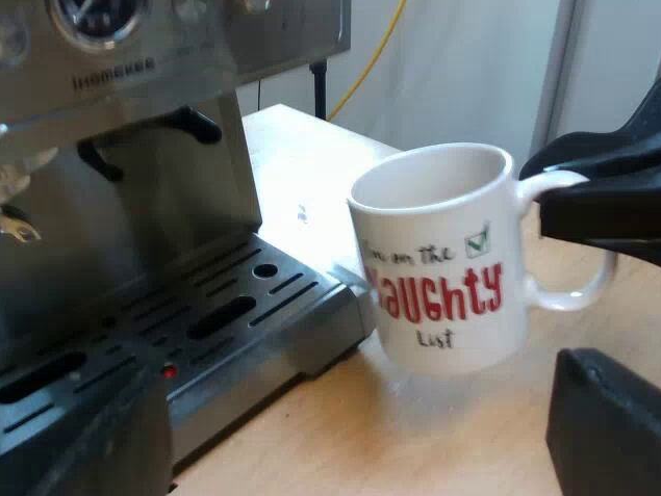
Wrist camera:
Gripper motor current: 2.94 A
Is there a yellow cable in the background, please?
Yes, there is.
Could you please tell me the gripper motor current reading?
2.94 A
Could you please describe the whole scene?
A metal coffee machine with a slotted drip tray stands on the left of a light wooden surface. To its right is a white mug with red and dark lettering, with a black gripper finger at its handle. A pale wall and a yellow cable are in the background.
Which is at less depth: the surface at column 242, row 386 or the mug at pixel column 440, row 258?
The mug at pixel column 440, row 258
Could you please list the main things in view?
Coffee machine, drip tray, mug, yellow cable, black gripper parts
